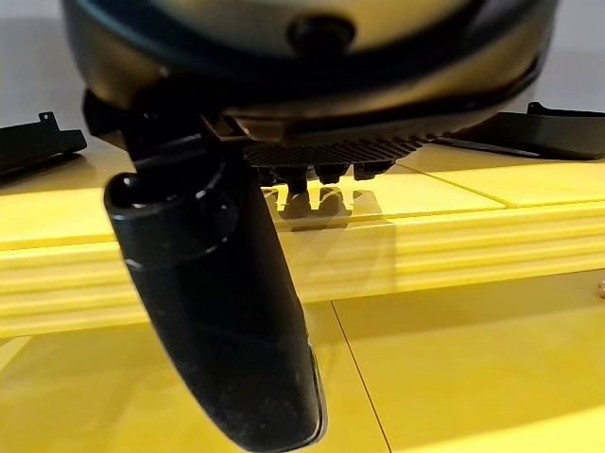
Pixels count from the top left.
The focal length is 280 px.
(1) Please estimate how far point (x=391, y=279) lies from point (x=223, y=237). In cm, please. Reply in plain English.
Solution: Between point (x=391, y=279) and point (x=223, y=237), the distance is 11.7 centimetres.
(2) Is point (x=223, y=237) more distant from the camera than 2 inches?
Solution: Yes.
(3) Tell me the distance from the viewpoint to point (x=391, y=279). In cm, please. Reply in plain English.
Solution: Measured from the camera, point (x=391, y=279) is 15.7 centimetres away.
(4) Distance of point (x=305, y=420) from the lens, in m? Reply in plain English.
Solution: The distance between the lens and point (x=305, y=420) is 0.089 metres.
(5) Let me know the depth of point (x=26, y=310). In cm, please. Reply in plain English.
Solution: The camera sees point (x=26, y=310) at a depth of 13.8 centimetres.
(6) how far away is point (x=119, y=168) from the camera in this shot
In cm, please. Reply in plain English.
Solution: In camera coordinates, point (x=119, y=168) has a depth of 28.2 centimetres.
